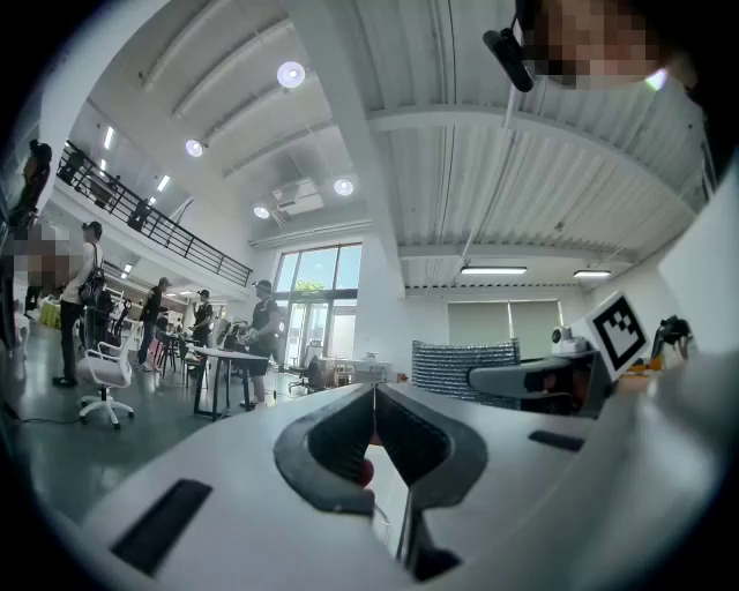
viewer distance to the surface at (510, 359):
15 cm
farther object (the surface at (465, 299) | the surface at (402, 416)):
The surface at (465, 299)
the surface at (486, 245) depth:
256 cm
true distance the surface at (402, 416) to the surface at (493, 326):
493 cm
